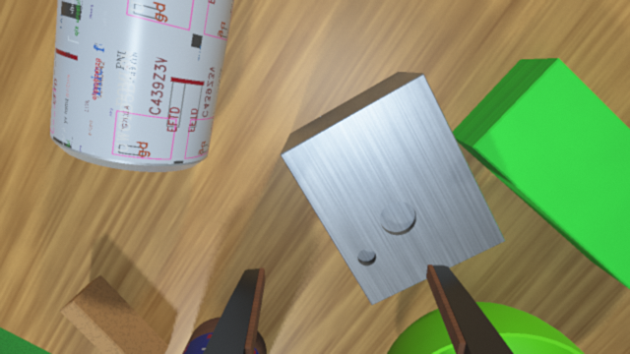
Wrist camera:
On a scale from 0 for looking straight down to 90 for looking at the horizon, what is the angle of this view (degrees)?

Roughly 16°

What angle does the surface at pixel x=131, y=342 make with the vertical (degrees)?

Roughly 0°

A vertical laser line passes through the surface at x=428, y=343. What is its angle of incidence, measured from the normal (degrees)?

Roughly 88°

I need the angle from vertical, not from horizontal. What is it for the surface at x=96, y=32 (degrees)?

Roughly 83°

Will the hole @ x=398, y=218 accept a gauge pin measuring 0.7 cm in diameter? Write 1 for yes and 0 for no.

1

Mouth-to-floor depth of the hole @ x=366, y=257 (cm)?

Roughly 0.4 cm

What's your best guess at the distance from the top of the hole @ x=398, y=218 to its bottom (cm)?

Roughly 0.4 cm

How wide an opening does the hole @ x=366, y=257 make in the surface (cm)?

Roughly 0.8 cm

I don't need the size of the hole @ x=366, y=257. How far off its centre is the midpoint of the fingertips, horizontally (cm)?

Roughly 1.3 cm

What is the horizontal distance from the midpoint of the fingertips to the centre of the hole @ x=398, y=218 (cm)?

Roughly 2.6 cm

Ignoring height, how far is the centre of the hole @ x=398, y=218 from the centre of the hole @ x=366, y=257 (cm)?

Roughly 2.2 cm

